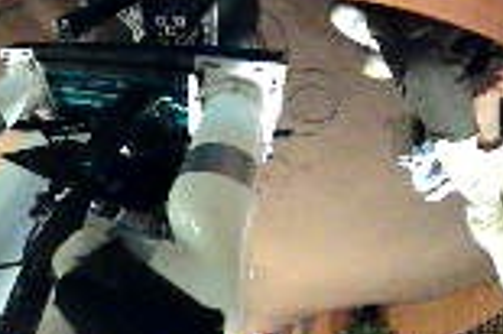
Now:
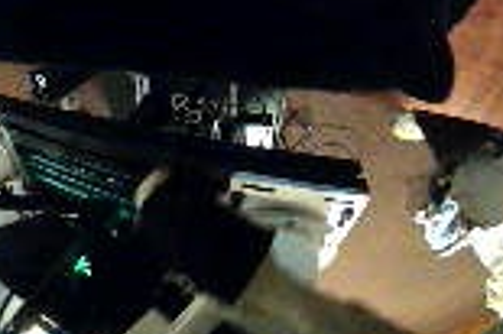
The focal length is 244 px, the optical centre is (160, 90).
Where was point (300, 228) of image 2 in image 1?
[242, 92]
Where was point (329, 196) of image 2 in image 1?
[258, 66]
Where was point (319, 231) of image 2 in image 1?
[256, 95]
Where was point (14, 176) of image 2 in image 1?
[43, 104]
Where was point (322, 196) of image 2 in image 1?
[254, 66]
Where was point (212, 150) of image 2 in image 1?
[183, 48]
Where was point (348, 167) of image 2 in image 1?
[273, 52]
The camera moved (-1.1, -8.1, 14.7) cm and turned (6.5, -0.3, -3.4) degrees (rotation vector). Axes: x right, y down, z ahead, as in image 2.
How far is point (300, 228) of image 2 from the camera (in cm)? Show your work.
In image 1: (242, 92)
Lens distortion: too large to triangulate
Estimated depth ≈ 18.7 cm
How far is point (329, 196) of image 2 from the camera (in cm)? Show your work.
In image 1: (258, 66)
Lens distortion: too large to triangulate
Estimated depth ≈ 17.4 cm
